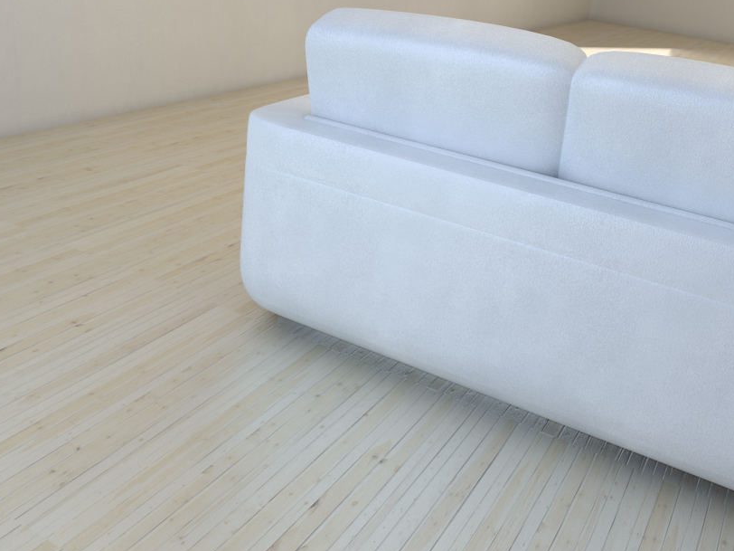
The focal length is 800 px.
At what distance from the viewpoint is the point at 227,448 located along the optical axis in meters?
1.68

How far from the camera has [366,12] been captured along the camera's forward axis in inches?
74.1

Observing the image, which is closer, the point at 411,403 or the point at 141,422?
the point at 141,422

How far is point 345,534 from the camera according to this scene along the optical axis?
150 centimetres

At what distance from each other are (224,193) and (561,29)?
7.76 meters

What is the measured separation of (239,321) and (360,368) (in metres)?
0.38

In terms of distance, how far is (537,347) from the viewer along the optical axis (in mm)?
1758

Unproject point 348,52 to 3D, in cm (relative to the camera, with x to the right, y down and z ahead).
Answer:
(-4, -51, 184)

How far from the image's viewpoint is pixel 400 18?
1832mm

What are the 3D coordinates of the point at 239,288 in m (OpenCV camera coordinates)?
(-0.38, 0.04, 2.37)

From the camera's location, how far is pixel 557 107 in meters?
1.67

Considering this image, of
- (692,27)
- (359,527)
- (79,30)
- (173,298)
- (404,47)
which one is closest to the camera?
(359,527)

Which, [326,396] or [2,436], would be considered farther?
[326,396]

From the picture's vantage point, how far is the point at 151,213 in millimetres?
2826

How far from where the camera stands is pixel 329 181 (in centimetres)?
188

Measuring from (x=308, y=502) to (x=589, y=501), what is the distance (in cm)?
59

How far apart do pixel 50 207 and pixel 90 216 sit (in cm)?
16

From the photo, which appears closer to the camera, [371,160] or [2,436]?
[2,436]

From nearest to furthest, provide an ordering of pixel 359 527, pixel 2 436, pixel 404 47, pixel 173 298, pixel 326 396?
pixel 359 527, pixel 2 436, pixel 404 47, pixel 326 396, pixel 173 298

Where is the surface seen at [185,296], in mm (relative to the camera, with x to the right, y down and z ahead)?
(-519, 60, 2285)

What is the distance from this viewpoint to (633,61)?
1.61 m

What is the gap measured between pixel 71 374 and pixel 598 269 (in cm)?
121

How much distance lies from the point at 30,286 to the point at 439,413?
1.20 meters
